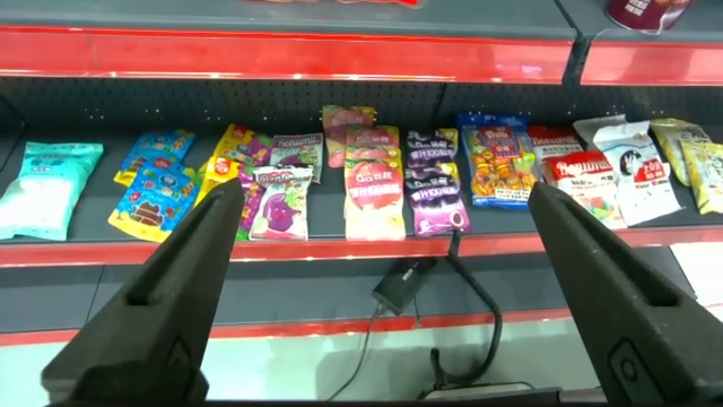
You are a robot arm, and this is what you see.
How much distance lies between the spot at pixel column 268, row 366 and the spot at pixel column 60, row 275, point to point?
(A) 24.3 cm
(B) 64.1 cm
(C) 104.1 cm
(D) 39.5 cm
B
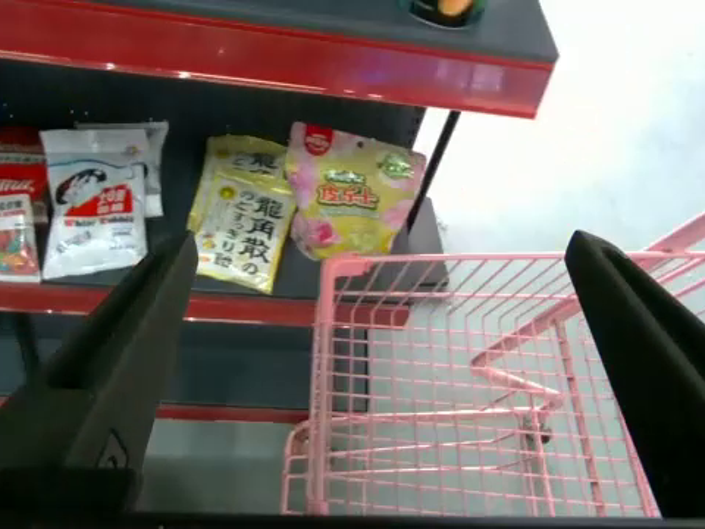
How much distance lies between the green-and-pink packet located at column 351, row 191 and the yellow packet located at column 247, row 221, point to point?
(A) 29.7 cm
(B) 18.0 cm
B
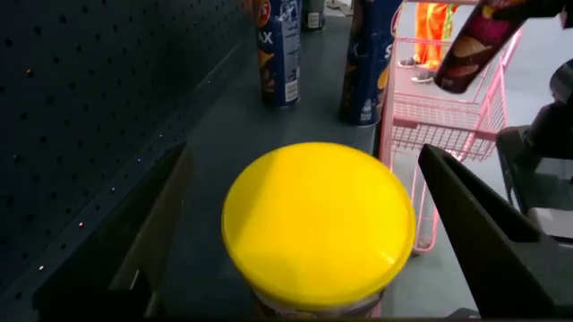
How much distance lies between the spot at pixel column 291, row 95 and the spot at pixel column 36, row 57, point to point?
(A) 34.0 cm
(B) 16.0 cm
A
